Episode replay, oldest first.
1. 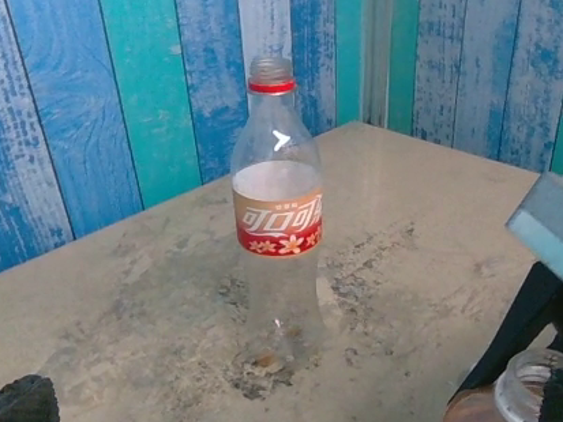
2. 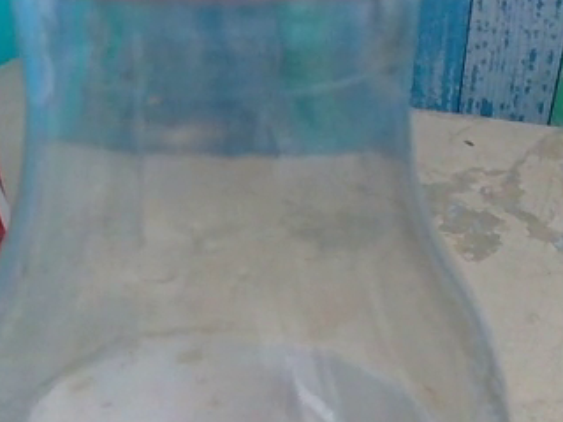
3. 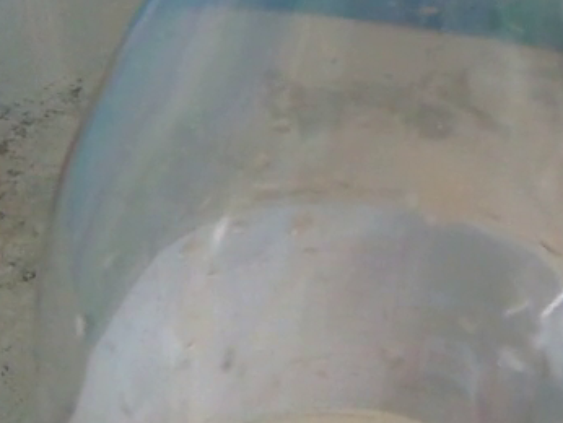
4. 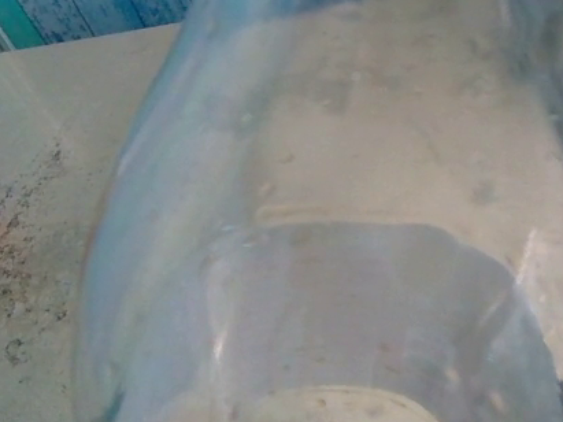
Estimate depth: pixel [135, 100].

54.1 centimeters.

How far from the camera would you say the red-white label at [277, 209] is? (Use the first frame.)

34.6 centimeters.

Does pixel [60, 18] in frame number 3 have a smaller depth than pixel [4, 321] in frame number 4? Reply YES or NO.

NO.

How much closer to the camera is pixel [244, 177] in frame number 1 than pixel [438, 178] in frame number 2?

15.9 centimeters.

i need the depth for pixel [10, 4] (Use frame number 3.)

62.4 centimeters.

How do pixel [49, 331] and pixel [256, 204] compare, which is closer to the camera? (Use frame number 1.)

Pixel [256, 204].

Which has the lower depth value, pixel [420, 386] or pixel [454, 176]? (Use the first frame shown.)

Pixel [420, 386].

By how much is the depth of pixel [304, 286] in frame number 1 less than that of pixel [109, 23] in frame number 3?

18.5 centimeters.

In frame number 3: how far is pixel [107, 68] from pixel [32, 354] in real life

28.0 centimeters.

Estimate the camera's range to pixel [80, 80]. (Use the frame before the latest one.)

48.9 centimeters.

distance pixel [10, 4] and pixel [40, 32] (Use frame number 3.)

9.2 centimeters.

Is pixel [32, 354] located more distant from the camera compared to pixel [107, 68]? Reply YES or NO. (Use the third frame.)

NO.

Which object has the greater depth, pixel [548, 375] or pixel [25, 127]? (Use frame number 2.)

Pixel [25, 127].

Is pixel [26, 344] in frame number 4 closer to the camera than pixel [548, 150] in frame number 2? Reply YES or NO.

YES.

